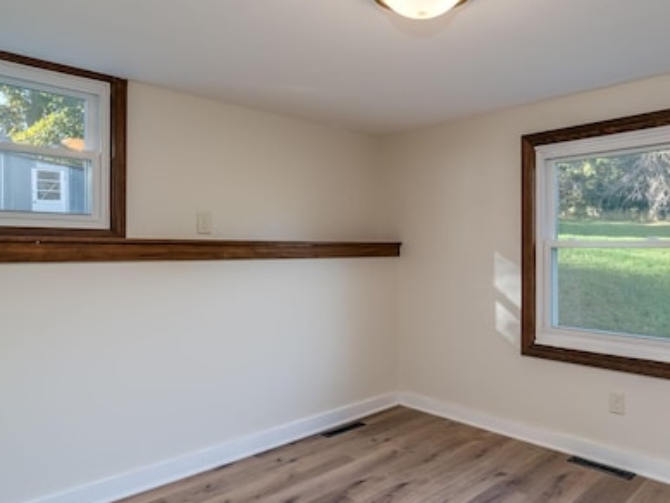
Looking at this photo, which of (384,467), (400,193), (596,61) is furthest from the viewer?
(400,193)

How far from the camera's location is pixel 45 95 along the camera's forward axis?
2732mm

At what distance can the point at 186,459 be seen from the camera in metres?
2.96

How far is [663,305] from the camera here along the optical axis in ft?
8.65

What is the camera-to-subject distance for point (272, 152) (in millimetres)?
3510

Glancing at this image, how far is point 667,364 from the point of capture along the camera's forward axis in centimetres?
255

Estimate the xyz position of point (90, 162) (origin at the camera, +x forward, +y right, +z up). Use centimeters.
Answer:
(282, -126, 46)

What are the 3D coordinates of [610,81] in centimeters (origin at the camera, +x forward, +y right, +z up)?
(272, 155, 95)

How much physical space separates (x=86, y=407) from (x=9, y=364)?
0.41 metres

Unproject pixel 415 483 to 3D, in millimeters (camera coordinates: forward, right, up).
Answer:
(2703, 450, -1265)

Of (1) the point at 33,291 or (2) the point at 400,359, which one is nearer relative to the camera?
(1) the point at 33,291

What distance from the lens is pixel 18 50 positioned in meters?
2.56

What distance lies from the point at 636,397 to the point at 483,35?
6.97 ft

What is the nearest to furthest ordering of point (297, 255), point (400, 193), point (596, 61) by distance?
point (596, 61) < point (297, 255) < point (400, 193)

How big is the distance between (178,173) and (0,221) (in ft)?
2.93

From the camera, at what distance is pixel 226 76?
2.83 meters

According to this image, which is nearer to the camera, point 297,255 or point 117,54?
point 117,54

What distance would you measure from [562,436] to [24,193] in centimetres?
328

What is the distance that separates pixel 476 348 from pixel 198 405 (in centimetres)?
187

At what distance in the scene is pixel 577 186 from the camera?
9.93ft

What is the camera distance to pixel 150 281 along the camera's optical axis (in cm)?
289

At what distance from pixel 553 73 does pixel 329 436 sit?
8.66ft

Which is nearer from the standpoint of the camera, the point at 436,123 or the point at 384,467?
the point at 384,467
